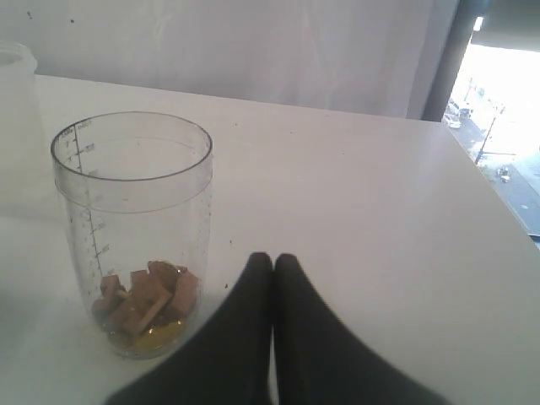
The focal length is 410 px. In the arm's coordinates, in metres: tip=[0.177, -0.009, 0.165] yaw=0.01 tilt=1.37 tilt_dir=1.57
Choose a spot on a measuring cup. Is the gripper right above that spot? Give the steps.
Measuring cup: at (130, 228)
Going straight down, the gripper lands: below the image
Error right in the image ≈ -0.067 m
Error up in the image ≈ 0.081 m
Image right, in the arm's axes = (cos(yaw), sin(yaw)) = (cos(0.01), sin(0.01)) = (1.000, 0.010)
Image up, in the arm's axes = (-sin(yaw), cos(yaw)) = (-0.010, 1.000)
Move = error right × image right + error up × image up = -0.067 × (1.000, 0.010) + 0.081 × (-0.010, 1.000) = (-0.068, 0.080) m
New position = tip + move = (0.177, -0.009) + (-0.068, 0.080) = (0.109, 0.071) m
Distance to move = √((-0.068)² + 0.080²) = 0.105 m
Lined up (within 0.02 m)? 0.105 ≥ 0.02, so no
